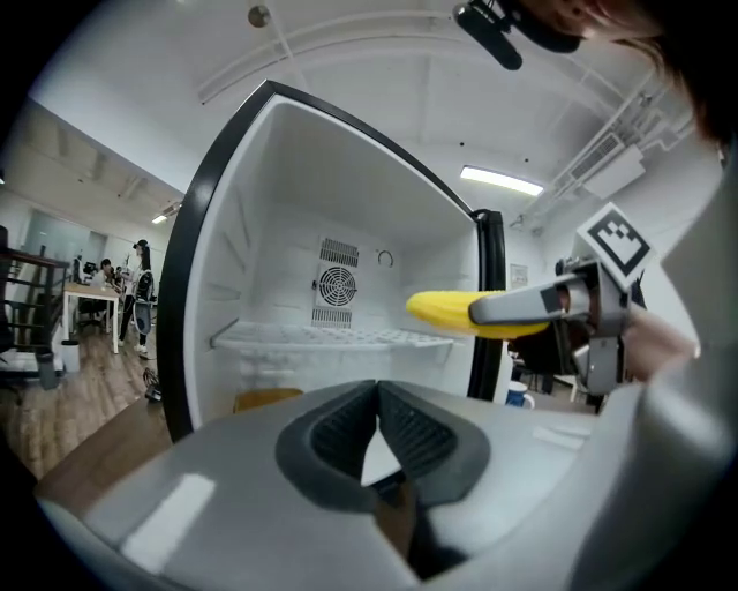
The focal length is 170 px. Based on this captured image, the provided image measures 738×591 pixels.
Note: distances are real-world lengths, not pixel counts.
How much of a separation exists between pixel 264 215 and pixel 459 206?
0.362 m

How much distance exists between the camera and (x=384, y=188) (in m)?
0.251

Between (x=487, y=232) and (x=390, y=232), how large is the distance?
0.213m

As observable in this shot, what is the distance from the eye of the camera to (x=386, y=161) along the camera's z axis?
195 mm

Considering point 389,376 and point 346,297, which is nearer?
point 346,297

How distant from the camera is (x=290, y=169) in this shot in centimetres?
20.7

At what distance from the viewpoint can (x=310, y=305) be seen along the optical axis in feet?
1.111

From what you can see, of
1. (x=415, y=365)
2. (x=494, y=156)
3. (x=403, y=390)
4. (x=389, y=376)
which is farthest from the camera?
(x=494, y=156)

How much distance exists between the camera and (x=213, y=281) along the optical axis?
4.30 inches

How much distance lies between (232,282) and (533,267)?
4959mm

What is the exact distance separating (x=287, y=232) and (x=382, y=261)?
0.235 meters

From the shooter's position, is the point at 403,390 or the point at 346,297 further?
the point at 346,297

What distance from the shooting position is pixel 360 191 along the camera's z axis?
0.853 ft

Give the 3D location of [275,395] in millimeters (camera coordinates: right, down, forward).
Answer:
(-176, 182, 264)

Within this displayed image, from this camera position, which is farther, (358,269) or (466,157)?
(466,157)

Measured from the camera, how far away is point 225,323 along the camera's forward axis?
0.157m

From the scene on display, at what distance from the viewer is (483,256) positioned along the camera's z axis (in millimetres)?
308

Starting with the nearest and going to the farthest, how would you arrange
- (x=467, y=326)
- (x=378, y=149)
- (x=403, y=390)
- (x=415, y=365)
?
1. (x=403, y=390)
2. (x=467, y=326)
3. (x=378, y=149)
4. (x=415, y=365)

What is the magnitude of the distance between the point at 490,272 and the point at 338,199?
0.316m

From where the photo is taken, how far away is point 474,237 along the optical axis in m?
0.315

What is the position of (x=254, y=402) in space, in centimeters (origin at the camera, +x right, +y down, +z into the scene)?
(-20.1, 18.4, 23.4)

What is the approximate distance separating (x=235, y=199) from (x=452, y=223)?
35.3 cm

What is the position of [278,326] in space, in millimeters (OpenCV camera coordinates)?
(-166, 56, 283)
